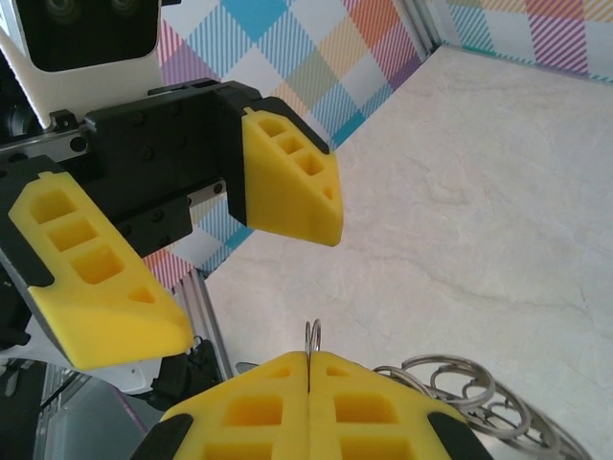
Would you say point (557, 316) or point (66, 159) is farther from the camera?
point (557, 316)

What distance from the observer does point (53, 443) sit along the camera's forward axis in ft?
2.839

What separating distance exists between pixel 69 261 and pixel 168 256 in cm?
78.6

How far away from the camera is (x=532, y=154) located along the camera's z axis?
523 mm

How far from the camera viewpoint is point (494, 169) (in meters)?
0.546

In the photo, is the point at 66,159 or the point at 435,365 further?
the point at 435,365

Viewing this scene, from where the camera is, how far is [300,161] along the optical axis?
15.4 cm

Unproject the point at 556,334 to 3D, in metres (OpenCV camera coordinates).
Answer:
(0.274, 0.111, 0.401)

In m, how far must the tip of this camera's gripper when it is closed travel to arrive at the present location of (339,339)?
0.484

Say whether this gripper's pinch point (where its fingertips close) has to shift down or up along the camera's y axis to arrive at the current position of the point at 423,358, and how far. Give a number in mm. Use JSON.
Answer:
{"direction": "down", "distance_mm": 120}

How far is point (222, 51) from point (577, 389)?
2.276 ft

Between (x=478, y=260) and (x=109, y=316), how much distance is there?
48.7cm

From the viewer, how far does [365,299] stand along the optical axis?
566 millimetres

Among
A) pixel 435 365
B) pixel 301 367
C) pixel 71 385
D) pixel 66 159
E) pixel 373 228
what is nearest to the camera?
pixel 301 367

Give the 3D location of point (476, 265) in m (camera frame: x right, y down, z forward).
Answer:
(0.228, 0.045, 0.490)

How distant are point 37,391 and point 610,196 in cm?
145.7

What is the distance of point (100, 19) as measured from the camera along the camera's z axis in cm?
12.2

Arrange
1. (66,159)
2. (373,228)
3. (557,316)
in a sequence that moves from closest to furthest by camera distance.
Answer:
(66,159) → (557,316) → (373,228)

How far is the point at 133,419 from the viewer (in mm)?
738

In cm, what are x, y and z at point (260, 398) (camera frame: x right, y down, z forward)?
(-0.8, 3.2, 7.2)

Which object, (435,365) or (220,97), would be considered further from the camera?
(435,365)

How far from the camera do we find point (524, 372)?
40.1 cm

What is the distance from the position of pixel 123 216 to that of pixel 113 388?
2.746 ft

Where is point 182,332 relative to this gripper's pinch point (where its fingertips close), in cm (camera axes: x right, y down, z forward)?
(-3.3, -0.8, 0.8)

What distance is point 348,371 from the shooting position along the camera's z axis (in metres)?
0.080

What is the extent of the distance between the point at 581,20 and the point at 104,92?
1.991ft

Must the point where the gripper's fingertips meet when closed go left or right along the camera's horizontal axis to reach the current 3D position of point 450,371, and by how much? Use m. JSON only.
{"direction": "right", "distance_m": 0.170}
